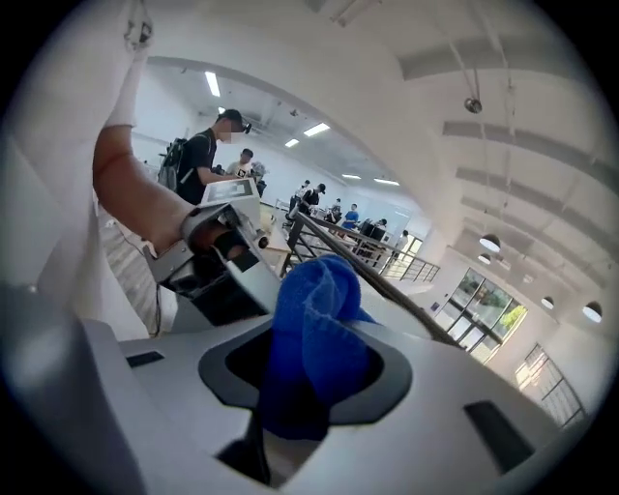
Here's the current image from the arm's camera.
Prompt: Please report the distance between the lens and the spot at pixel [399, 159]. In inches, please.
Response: From where the picture was taken, the spot at pixel [399, 159] is about 75.5 inches away.

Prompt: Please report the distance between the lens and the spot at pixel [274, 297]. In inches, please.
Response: From where the picture was taken, the spot at pixel [274, 297] is about 4.5 inches away.

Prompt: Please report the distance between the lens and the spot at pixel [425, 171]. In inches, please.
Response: From where the picture was taken, the spot at pixel [425, 171] is about 89.5 inches away.

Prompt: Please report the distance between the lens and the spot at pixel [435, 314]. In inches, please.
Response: From where the picture was taken, the spot at pixel [435, 314] is about 195.7 inches away.

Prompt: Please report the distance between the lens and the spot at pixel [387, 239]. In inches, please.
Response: From where the picture was taken, the spot at pixel [387, 239] is about 134.6 inches away.

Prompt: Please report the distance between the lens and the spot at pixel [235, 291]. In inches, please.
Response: From where the picture was taken, the spot at pixel [235, 291] is about 5.4 inches away.

